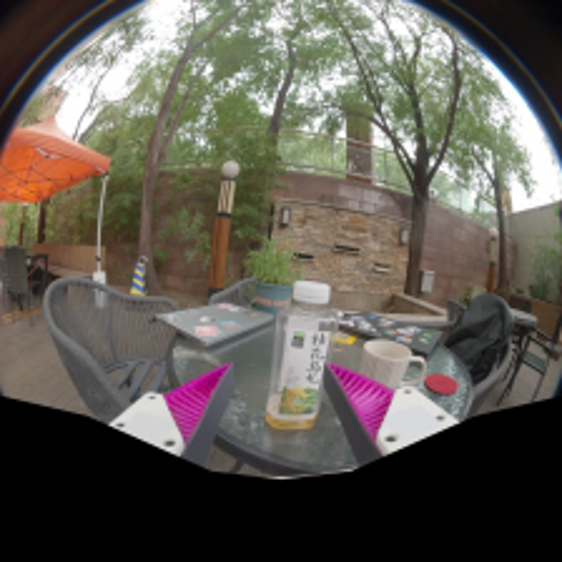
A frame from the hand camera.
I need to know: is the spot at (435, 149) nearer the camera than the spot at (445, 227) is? yes
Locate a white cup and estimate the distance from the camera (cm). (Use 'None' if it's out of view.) (390, 367), 29.8 cm
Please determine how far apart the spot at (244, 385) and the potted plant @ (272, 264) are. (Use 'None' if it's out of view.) Best guess: 51.2 cm.
